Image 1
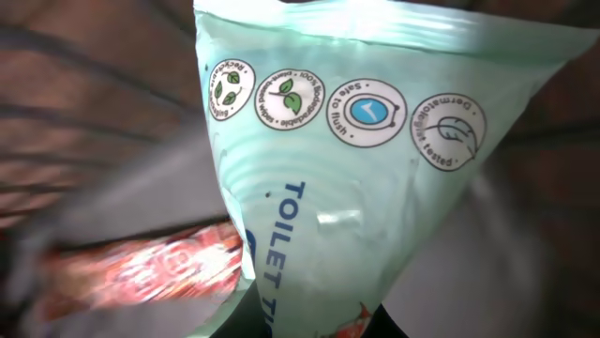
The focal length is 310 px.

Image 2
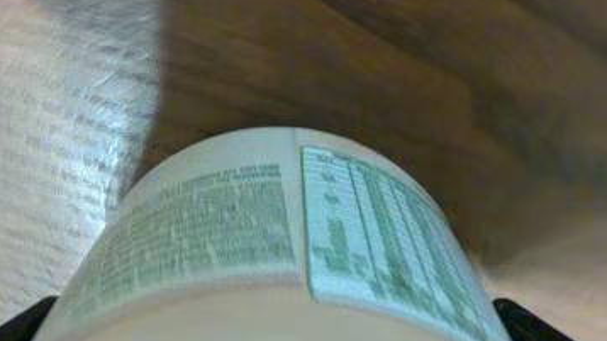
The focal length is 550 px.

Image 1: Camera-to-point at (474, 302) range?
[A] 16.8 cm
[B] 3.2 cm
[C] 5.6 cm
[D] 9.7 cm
A
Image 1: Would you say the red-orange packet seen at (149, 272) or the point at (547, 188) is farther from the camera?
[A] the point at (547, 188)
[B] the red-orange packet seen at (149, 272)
B
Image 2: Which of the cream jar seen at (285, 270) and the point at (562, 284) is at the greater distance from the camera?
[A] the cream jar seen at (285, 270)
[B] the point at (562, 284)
B
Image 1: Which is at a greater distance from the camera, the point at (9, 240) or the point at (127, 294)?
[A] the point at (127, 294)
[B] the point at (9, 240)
B
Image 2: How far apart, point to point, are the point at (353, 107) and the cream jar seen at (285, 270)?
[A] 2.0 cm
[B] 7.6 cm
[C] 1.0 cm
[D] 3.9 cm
D
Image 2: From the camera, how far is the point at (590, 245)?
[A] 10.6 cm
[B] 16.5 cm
A
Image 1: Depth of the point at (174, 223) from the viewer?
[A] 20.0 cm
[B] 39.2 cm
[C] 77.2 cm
A
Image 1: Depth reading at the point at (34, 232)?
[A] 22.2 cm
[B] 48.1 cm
A
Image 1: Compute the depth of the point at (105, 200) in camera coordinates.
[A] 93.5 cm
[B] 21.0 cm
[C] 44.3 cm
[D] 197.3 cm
B
